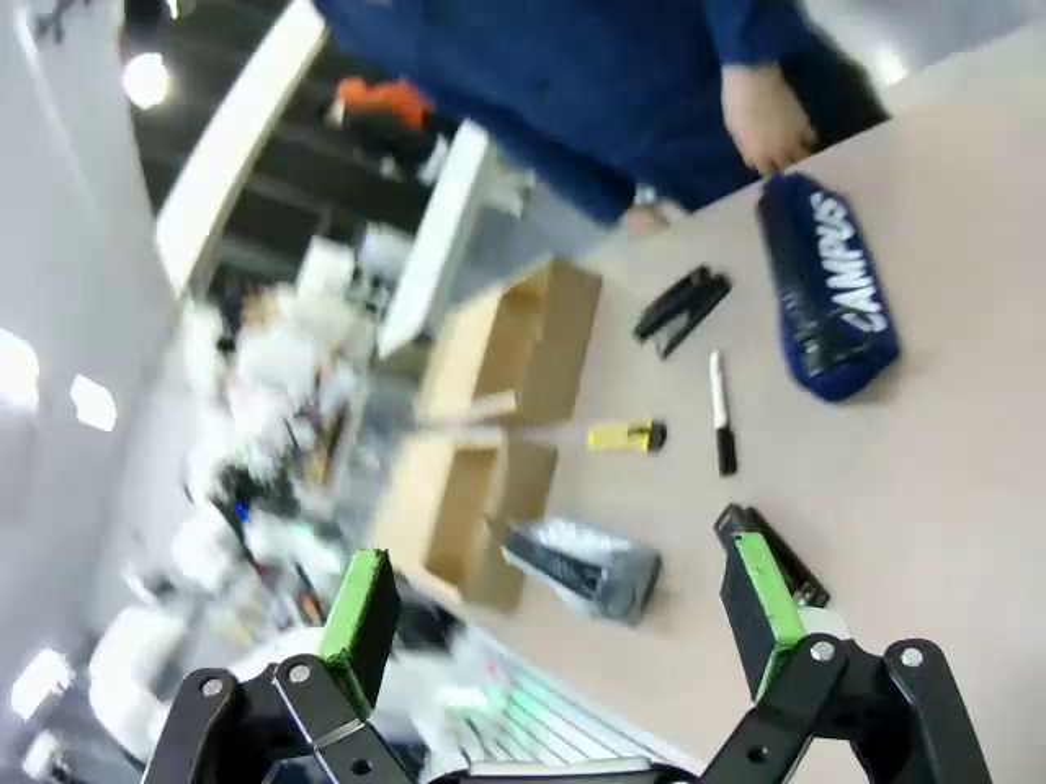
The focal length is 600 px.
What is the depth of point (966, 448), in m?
0.326
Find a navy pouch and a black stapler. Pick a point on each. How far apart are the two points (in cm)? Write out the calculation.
Navy pouch: at (837, 325), depth ~ 39.1 cm
Black stapler: at (680, 309), depth ~ 62.9 cm
Gap across the image ~ 7.3 cm
Depth gap = 62.9 - 39.1 = 23.8 cm
Total distance = sqrt(gap across the image**2 + depth gap**2) = sqrt(7.3**2 + 23.8**2) = 24.9 cm
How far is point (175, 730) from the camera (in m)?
0.070
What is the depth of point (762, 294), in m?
0.562
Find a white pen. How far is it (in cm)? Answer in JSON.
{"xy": [721, 415], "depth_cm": 55.7}
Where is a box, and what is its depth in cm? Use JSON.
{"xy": [546, 327], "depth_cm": 83.3}
